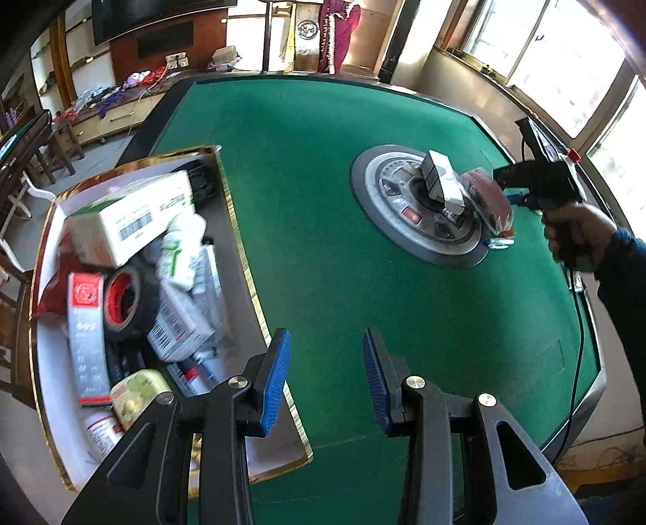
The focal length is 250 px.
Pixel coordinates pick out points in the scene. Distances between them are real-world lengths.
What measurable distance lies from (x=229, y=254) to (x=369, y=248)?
142 mm

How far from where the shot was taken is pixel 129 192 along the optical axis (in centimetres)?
14.2

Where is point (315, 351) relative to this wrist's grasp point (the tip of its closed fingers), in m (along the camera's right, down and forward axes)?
(-0.006, 0.030, 0.071)

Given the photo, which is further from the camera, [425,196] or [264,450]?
[425,196]

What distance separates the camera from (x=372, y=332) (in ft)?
0.352

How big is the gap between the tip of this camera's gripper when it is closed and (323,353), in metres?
0.079

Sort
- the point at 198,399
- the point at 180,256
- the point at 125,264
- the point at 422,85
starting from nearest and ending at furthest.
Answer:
the point at 198,399 < the point at 125,264 < the point at 180,256 < the point at 422,85

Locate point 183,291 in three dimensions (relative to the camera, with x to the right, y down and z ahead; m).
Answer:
(-0.104, 0.013, 0.164)

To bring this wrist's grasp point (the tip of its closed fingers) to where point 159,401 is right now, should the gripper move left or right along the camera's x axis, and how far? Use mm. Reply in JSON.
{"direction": "left", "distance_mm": 54}

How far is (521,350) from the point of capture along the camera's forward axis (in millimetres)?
237

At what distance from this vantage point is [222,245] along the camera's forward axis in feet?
0.671

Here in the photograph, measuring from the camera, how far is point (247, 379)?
78 mm

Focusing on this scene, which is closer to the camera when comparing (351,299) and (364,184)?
(351,299)

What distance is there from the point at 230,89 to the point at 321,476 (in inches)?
24.61

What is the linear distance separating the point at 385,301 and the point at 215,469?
212 mm

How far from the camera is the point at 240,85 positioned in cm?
39.5

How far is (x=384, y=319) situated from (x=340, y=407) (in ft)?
0.296

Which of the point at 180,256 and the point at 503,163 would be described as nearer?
the point at 180,256

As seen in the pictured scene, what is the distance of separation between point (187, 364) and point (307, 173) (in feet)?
0.821

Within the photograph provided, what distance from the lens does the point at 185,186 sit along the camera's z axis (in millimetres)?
195

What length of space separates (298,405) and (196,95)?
0.561 meters

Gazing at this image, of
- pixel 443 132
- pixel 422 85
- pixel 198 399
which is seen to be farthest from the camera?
pixel 422 85

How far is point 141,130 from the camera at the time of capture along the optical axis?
0.294m

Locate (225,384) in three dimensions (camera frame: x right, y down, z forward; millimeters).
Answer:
(-34, 38, 74)

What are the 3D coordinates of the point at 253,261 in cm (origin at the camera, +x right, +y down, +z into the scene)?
(-6.6, -1.2, 22.8)

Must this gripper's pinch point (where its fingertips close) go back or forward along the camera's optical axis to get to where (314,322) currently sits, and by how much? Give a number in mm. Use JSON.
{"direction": "forward", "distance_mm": 83}

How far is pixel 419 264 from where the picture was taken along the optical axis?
10.31 inches
